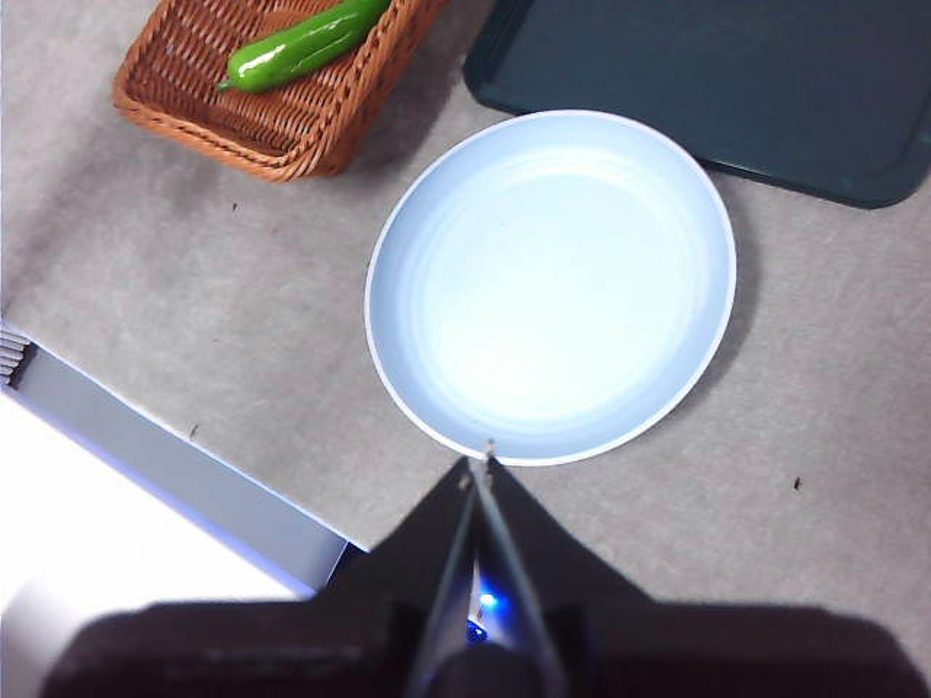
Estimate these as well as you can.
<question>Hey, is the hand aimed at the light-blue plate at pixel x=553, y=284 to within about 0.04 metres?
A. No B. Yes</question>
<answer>A</answer>
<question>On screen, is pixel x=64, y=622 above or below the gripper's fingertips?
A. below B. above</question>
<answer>A</answer>
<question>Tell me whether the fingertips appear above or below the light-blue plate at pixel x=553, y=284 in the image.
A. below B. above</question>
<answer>A</answer>
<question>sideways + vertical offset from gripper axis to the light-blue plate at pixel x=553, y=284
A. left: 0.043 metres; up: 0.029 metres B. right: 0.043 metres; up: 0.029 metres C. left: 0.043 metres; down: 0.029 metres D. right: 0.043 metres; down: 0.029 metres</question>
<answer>D</answer>
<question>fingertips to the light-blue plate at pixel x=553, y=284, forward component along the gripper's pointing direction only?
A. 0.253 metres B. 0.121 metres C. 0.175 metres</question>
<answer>A</answer>
